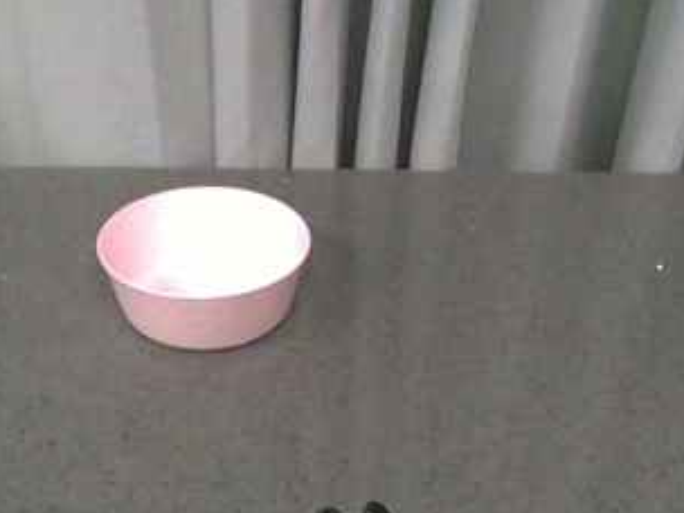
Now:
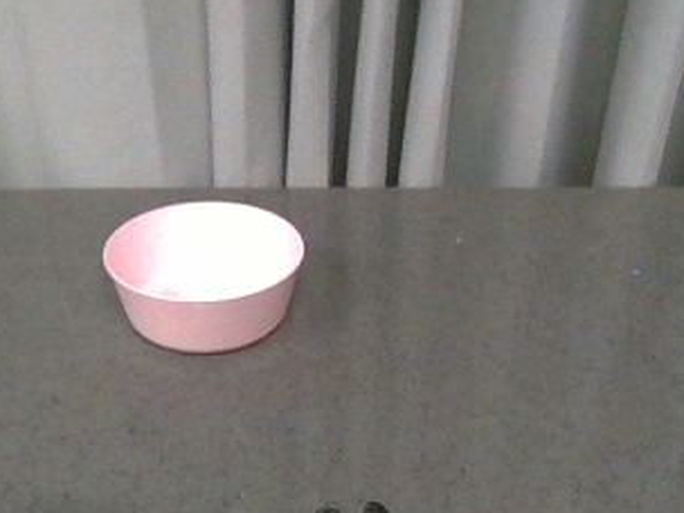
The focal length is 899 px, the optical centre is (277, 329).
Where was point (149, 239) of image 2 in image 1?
[146, 228]
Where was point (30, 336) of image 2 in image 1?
[20, 329]
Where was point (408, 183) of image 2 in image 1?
[420, 165]
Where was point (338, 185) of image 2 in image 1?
[346, 167]
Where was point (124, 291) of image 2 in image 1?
[119, 285]
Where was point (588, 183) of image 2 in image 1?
[609, 168]
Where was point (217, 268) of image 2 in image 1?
[218, 258]
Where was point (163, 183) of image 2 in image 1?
[162, 161]
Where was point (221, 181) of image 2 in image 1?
[224, 159]
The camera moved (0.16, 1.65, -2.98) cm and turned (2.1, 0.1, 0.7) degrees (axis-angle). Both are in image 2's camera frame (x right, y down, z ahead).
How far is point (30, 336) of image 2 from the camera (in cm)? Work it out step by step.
Match in image 1: (20, 329)
Lens distortion: small
With the camera's turn undone = (20, 329) rotated by (-2.1, -0.1, -0.7) degrees = (18, 365)
Parallax in y = 365 - 336 = 29 px
Pixels from centre = 365 - 329 = 36 px
Depth = (focal length × move down - pixels from centre × move ahead) / parallax = (899 × 1.65 - 36 × (-2.98)) / 29 = (1483.35 - (-107.28)) / 29 = 1590.63 / 29 = 54.8 cm
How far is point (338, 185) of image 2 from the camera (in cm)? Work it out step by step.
Match in image 1: (346, 167)
Lens distortion: small
With the camera's turn undone = (346, 167) rotated by (-2.1, -0.1, -0.7) degrees = (342, 200)
Parallax in y = 200 - 185 = 15 px
Pixels from centre = 200 - 329 = -129 px
Depth = (focal length × move down - pixels from centre × move ahead) / parallax = (899 × 1.65 - (-129) × (-2.98)) / 15 = (1483.35 - 384.42) / 15 = 1098.93 / 15 = 73.3 cm
